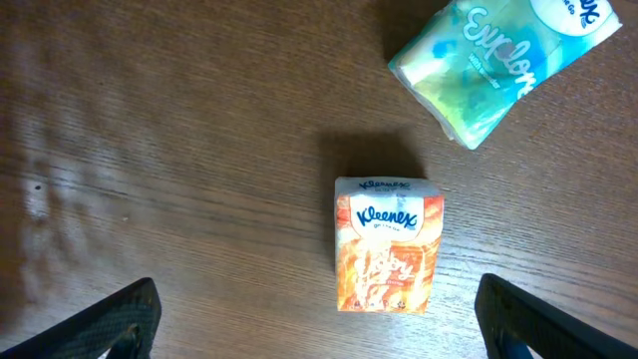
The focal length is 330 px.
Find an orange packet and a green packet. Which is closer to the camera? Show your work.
Orange packet: pixel (389, 207), depth ≈ 15.5 cm
Green packet: pixel (492, 45), depth ≈ 12.7 cm
Comparison: 12.7 < 15.5
Closer: green packet
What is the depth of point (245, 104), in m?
0.168
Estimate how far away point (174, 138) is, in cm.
17.5
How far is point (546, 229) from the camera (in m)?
0.191
